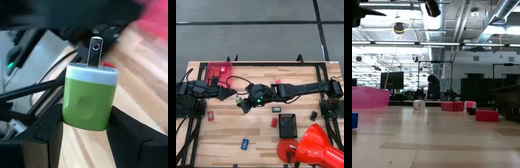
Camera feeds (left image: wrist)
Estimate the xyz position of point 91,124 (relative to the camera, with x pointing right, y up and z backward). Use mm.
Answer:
(4, -23, -88)

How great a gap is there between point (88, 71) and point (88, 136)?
1.201 ft

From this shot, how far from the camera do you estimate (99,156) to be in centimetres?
37.6

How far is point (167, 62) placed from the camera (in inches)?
14.04

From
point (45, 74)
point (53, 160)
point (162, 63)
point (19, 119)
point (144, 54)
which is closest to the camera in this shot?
point (53, 160)

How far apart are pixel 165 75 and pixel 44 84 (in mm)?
327

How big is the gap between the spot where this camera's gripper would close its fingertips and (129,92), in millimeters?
299

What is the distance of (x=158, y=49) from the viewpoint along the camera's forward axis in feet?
1.249

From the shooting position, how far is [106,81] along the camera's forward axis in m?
0.083

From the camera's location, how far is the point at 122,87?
0.404 metres

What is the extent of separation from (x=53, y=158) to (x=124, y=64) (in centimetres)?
38.7

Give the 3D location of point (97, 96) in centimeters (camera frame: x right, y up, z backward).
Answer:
(0.7, -0.7, -8.5)

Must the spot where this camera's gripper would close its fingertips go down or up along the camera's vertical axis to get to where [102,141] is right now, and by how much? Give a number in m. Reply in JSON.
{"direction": "down", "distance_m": 0.126}

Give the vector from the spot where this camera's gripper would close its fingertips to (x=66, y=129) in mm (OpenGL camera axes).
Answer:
(-56, -124, -363)

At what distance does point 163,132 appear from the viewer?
1.031ft

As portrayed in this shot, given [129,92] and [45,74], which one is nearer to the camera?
[129,92]

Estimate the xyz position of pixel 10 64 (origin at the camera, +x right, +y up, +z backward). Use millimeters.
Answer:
(-385, 104, -758)

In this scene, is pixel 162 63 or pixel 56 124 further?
pixel 162 63

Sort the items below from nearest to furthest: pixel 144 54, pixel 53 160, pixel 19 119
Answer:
pixel 53 160
pixel 144 54
pixel 19 119

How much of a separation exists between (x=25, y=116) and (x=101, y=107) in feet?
1.663

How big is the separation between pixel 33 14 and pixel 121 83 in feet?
1.119

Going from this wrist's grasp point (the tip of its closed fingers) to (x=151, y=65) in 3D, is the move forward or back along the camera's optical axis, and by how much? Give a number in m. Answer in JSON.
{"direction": "forward", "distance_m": 0.269}

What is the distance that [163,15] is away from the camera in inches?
15.85

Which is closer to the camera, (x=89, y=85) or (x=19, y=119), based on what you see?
(x=89, y=85)

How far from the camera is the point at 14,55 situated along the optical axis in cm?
75.2

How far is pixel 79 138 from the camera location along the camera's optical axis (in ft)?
1.414
